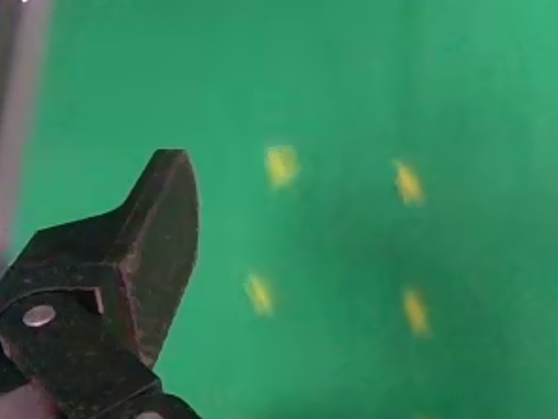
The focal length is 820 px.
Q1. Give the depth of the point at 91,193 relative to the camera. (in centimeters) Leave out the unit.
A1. 43.5

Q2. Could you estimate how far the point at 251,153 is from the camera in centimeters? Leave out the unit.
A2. 42.5

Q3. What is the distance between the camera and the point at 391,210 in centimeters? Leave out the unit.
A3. 41.5

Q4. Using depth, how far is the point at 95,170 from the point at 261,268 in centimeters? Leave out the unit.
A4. 9.8

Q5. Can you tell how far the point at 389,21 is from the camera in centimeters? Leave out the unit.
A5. 41.9

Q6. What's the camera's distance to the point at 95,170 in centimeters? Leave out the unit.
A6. 43.5

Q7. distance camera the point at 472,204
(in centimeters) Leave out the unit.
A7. 41.0

